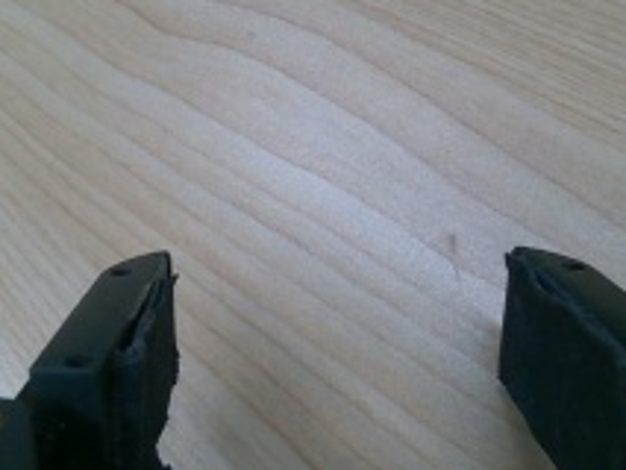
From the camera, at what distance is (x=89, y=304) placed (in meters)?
0.08

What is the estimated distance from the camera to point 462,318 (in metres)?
0.12

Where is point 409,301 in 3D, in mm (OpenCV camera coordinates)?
(18, 12, 120)

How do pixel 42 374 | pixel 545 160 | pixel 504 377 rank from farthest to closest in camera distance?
pixel 545 160
pixel 504 377
pixel 42 374

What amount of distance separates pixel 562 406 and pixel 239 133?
0.304ft

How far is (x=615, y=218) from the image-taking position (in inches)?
4.82

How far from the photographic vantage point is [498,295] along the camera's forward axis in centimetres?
11.8

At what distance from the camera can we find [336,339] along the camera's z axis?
11.9cm

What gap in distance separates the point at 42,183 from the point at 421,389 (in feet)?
0.32

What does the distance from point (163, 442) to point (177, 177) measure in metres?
0.06

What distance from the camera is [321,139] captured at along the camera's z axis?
141mm

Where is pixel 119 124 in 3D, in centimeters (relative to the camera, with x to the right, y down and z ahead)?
(-4.7, -2.6, 15.2)

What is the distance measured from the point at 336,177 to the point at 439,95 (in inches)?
1.19

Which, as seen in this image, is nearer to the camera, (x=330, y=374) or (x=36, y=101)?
(x=330, y=374)

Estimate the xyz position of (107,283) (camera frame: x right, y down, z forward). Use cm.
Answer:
(-2.8, 0.7, 8.6)

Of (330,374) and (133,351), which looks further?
(330,374)

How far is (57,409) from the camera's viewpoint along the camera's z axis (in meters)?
0.06

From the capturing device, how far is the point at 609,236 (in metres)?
0.12

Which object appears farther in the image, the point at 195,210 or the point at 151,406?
the point at 195,210

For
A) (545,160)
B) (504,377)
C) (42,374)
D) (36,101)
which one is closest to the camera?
(42,374)

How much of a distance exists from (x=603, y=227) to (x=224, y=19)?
0.10 m

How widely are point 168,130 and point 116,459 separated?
96mm

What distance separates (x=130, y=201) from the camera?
0.14 meters
